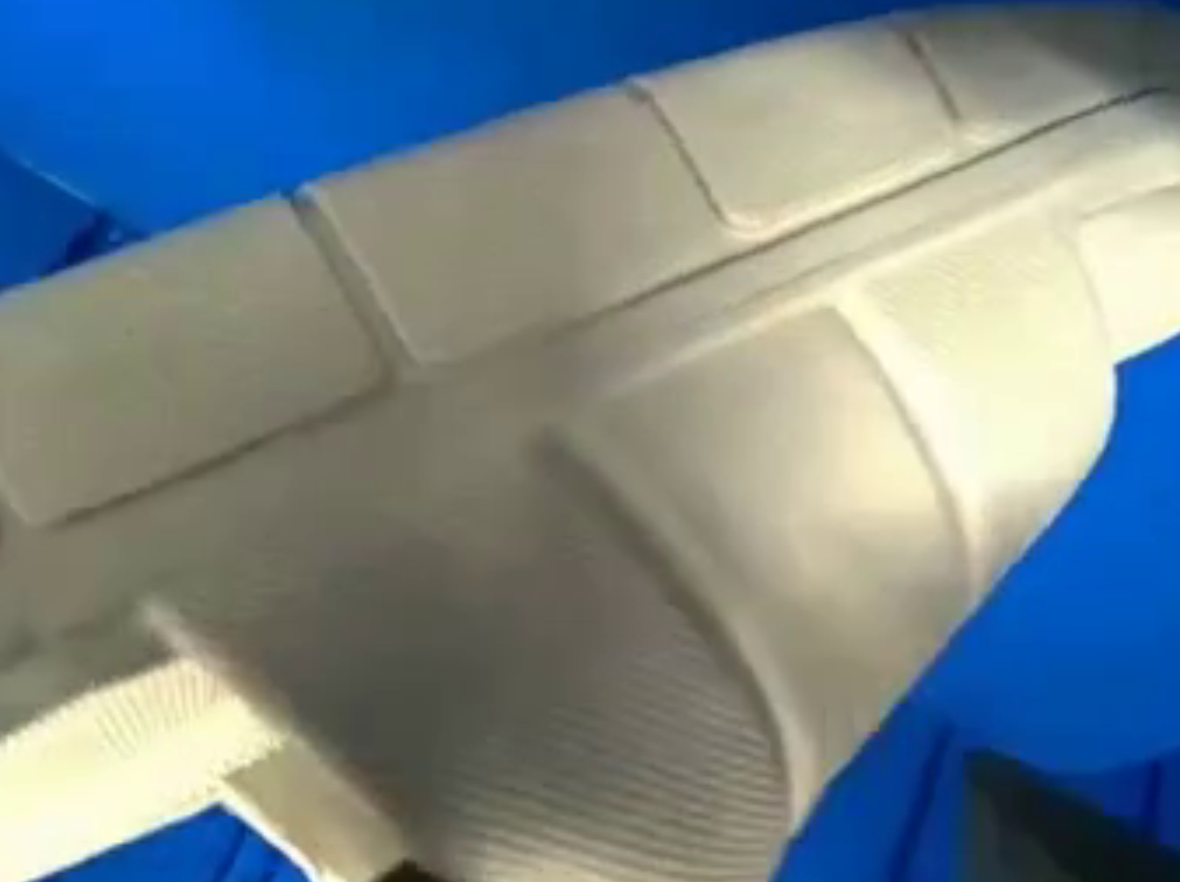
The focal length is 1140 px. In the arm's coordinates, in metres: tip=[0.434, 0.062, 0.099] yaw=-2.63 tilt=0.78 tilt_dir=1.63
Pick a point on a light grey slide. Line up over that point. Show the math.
Light grey slide: at (551, 575)
Spot straight below the gripper: (1038, 182)
Gap right in the image ~ -0.021 m
Gap up in the image ~ 0.030 m (measured parallel to the ground, though from here the point appears below the landing spot)
Image right, in the arm's axes = (cos(yaw), sin(yaw)) = (cos(-2.63), sin(-2.63)) = (-0.872, -0.490)
Image up, in the arm's axes = (-sin(yaw), cos(yaw)) = (0.490, -0.872)
Move = gap right * image right + gap up * image up = -0.021 * (-0.872, -0.490) + 0.030 * (0.490, -0.872) = (0.033, -0.016) m
Goal = tip + move = (0.434, 0.062) + (0.033, -0.016) = (0.467, 0.046) m
Distance to move = sqrt(0.033**2 + (-0.016)**2) = 0.037 m
Already lined up (within 0.02 m)? 0.037 >= 0.02, so no
